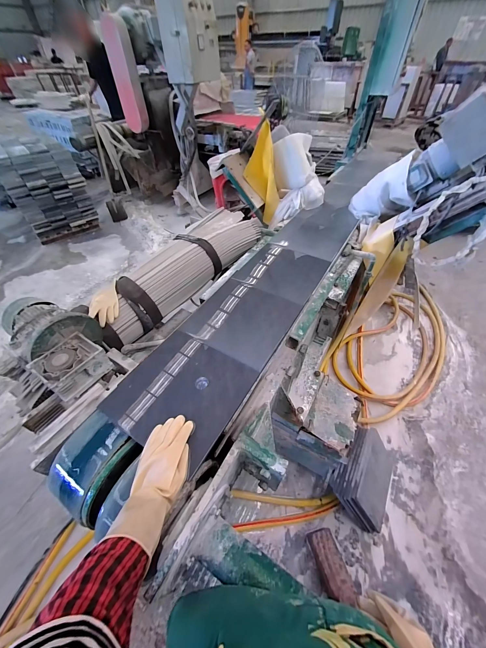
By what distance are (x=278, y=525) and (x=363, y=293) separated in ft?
3.767

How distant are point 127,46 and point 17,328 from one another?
236.0cm

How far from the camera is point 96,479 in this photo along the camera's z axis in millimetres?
536

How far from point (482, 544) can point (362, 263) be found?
1.280 metres

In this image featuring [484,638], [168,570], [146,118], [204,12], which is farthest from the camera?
[146,118]

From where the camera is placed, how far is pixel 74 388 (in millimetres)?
649

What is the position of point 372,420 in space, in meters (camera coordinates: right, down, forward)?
(0.716, 0.536, 1.368)

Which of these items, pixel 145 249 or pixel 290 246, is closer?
pixel 290 246

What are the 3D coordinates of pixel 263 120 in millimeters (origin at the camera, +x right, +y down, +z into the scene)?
(100, -968, 1175)

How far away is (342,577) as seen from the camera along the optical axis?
0.887 m

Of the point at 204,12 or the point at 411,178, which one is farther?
the point at 204,12

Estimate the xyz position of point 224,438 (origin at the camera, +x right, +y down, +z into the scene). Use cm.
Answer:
(-4.2, 26.8, 57.8)

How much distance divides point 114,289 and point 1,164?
175.1cm

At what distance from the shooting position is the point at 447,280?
2127 millimetres

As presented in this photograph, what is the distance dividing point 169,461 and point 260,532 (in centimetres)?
84.4

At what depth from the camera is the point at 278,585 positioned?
0.484 m

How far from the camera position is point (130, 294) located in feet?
3.261

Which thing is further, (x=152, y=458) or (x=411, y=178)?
(x=411, y=178)

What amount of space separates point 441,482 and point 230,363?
1267 mm

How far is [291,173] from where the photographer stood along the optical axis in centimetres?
130.7

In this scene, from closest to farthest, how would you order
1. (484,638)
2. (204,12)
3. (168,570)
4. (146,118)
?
1. (168,570)
2. (484,638)
3. (204,12)
4. (146,118)

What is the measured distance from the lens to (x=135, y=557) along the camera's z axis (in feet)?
1.080

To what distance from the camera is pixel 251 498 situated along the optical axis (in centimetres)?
111.2
